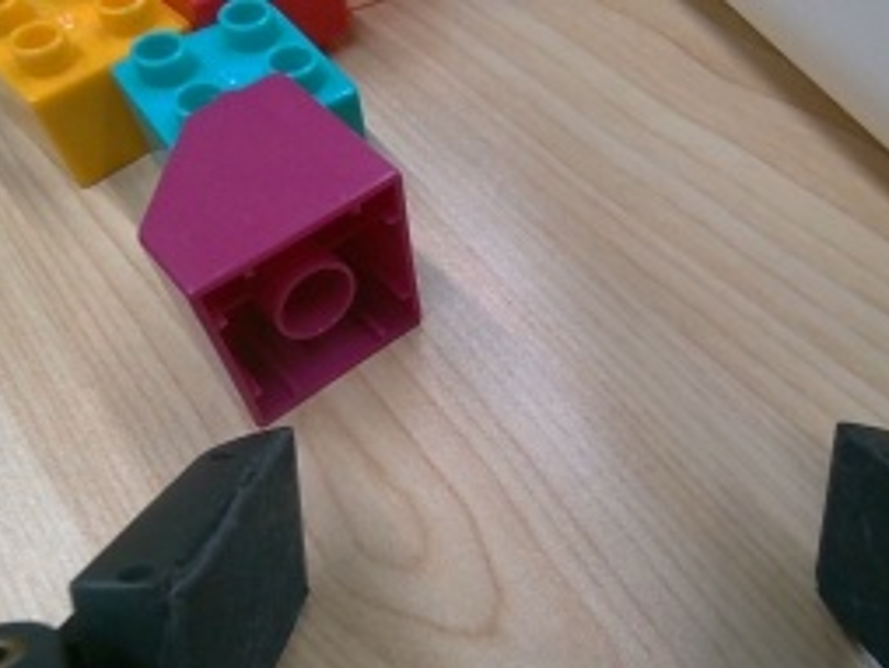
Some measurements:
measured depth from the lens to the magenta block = 9 centimetres
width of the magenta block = 3 centimetres
